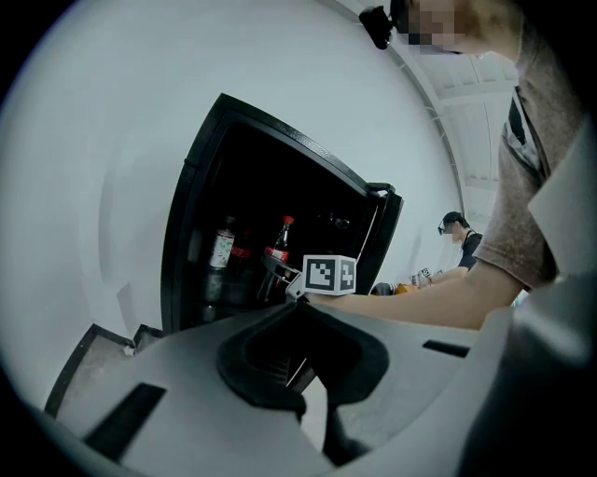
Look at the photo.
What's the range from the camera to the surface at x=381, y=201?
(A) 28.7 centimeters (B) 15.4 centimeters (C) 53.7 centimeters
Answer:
(A)
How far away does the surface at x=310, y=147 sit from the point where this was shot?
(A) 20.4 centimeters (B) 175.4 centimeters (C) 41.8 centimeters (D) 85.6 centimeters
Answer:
(A)
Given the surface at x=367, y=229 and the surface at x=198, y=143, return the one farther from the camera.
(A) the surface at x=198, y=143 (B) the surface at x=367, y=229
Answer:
(B)
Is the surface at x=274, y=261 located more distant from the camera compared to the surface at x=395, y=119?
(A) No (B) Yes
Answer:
(A)
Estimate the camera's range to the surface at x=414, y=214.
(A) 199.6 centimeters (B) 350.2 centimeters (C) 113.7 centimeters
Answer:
(C)
